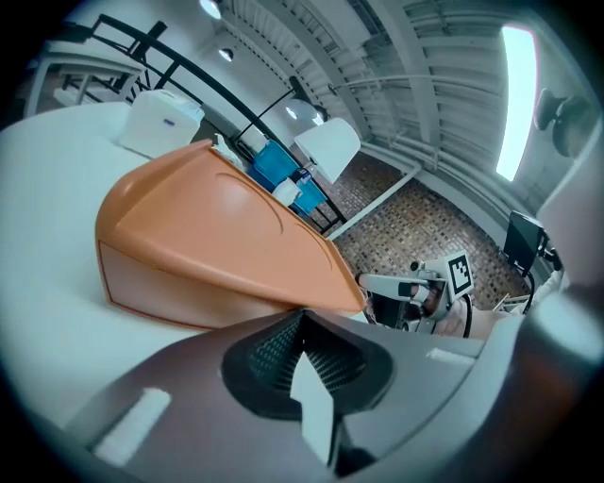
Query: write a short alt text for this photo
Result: a fisheye view from a gripper of a big smooth orange object on a white table in a workshop-like room.
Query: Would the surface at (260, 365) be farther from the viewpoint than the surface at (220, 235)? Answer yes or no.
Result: No
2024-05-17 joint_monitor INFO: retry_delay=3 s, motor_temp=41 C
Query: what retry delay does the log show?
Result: 3 s
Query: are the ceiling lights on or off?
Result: they're on
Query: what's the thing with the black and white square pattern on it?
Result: a white device with a printed marker tag
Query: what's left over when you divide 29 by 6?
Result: 5
